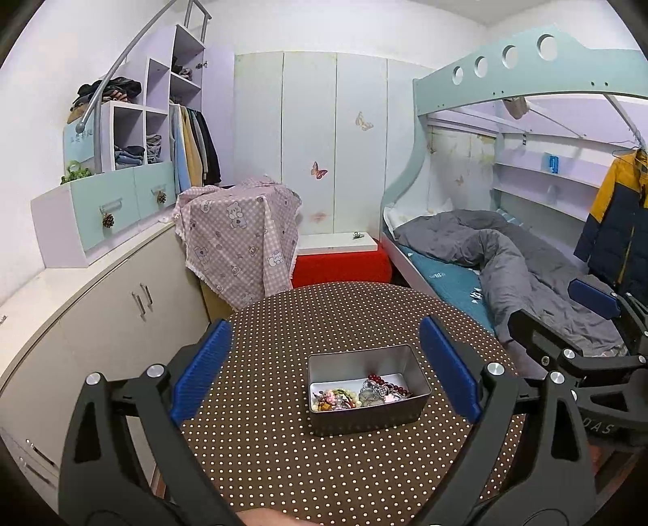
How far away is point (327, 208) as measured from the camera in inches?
74.18

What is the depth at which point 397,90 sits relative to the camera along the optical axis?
157.5cm

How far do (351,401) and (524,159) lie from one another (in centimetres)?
217.8

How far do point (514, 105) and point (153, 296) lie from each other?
5.848 feet

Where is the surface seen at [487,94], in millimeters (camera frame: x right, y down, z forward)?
(778, -747, 838)

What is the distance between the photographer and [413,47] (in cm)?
142.4

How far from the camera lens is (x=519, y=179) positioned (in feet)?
5.094

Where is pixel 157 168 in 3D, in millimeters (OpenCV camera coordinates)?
(-809, -394, 964)

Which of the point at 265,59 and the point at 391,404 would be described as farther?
the point at 265,59

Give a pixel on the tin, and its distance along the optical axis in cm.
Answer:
(365, 417), 23.6 cm

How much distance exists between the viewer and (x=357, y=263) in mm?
1668

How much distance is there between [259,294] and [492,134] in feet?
7.485

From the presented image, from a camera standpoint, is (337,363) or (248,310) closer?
(337,363)

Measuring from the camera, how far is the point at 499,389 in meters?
0.054

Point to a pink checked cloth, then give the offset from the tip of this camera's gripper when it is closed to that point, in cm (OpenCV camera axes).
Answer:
[239, 235], offset (-40.7, -10.6, 101.4)

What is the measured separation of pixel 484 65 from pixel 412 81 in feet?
2.717

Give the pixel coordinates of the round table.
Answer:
[284, 465]

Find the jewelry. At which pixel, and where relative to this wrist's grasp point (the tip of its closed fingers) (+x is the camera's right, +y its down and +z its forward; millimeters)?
(363, 397), offset (53, 166, 166)

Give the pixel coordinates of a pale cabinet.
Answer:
(101, 308)

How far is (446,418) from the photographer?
254 millimetres

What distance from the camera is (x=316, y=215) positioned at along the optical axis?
1.891 m

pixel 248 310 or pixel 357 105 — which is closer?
pixel 248 310
